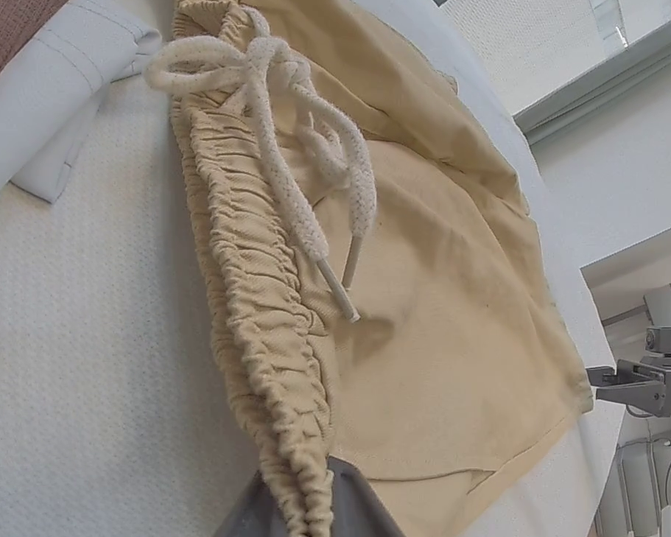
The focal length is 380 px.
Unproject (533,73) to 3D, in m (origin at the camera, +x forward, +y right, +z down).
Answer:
(1.650, 0.993, -0.954)

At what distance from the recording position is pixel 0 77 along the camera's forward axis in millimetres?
68

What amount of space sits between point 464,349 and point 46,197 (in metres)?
0.198

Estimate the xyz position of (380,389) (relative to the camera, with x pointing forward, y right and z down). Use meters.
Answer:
(0.145, 0.018, 0.047)

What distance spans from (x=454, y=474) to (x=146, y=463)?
0.453 feet

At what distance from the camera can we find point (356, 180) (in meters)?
0.119

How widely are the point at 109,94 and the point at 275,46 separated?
0.193 ft

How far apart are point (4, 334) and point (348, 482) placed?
0.269ft

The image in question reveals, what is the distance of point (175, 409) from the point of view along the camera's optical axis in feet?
0.294

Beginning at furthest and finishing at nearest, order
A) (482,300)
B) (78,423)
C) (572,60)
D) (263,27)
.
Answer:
(572,60), (482,300), (263,27), (78,423)

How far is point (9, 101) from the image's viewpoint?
0.070 metres

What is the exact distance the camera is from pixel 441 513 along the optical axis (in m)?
0.146

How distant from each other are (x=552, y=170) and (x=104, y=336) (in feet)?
7.281

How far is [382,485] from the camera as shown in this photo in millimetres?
130

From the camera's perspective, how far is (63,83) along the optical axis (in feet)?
0.277

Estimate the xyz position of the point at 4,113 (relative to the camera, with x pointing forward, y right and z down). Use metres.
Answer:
(0.069, -0.081, -0.039)

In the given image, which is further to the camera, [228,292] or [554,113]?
[554,113]

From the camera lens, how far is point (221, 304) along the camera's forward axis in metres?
0.088

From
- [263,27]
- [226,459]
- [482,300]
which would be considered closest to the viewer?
[226,459]

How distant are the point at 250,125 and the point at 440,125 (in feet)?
0.540

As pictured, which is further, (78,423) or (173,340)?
(173,340)

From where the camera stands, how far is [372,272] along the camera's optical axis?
6.48 inches

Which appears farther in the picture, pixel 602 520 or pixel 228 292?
pixel 602 520
